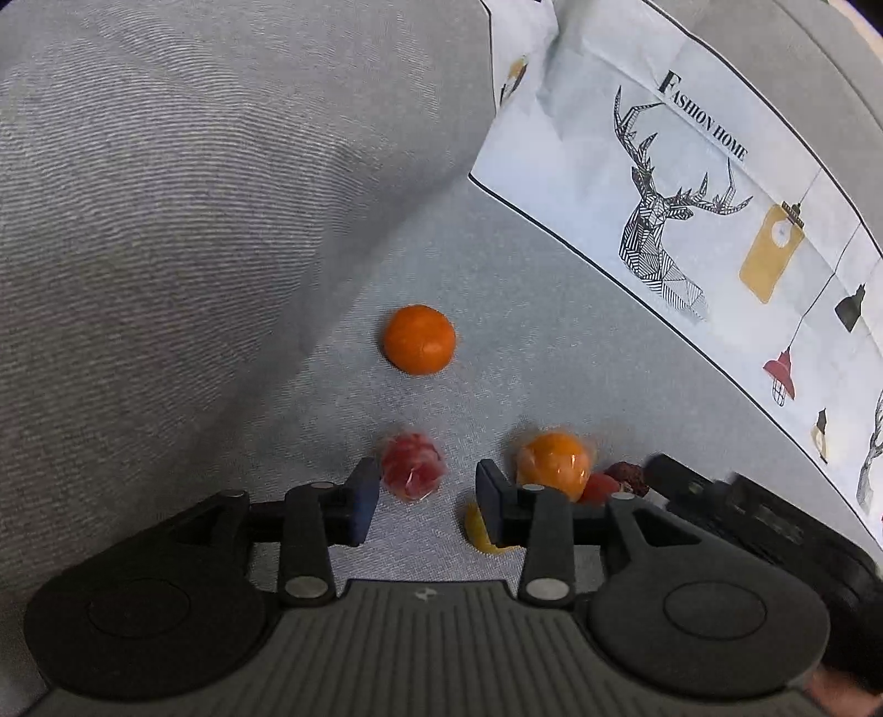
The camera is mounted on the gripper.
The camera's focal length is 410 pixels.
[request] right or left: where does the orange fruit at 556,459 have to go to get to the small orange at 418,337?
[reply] left
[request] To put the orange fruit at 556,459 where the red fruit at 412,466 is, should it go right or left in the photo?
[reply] left
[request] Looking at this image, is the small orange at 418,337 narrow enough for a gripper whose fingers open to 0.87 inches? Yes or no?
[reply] no
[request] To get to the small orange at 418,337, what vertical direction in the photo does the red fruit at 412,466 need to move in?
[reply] up
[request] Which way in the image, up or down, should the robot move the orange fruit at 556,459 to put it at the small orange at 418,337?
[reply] up
